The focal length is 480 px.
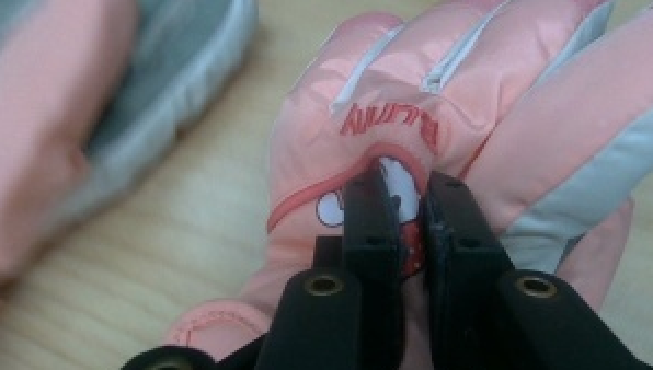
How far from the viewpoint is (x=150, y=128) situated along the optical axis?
0.552ft

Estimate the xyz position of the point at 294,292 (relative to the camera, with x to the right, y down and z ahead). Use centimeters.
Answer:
(-0.5, 1.6, 7.1)

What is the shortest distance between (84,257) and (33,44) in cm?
6.9

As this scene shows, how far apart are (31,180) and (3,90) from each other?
0.028 meters

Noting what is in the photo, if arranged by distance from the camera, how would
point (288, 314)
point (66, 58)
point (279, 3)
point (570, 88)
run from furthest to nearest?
point (279, 3), point (66, 58), point (570, 88), point (288, 314)

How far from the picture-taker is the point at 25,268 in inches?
6.44

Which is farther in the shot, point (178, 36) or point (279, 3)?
point (279, 3)

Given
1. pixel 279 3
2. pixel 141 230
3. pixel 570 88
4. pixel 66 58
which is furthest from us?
pixel 279 3

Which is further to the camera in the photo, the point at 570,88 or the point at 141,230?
the point at 141,230

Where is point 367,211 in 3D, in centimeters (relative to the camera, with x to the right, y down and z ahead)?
(0.8, 0.5, 8.8)

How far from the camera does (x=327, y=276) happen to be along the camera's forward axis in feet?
0.243

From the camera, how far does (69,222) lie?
0.544 ft

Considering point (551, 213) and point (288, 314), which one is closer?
point (288, 314)

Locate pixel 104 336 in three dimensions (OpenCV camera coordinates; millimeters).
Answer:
(-69, 47, 152)

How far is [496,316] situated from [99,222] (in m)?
0.147

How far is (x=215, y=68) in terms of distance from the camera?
0.593 feet

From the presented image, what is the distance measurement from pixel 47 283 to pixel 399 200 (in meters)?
0.128

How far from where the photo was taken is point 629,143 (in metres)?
0.090

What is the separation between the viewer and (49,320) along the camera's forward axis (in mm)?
155

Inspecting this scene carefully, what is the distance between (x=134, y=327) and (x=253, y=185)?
62mm

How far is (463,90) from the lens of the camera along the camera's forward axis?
0.375 ft

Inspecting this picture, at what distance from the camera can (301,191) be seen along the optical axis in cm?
12.1
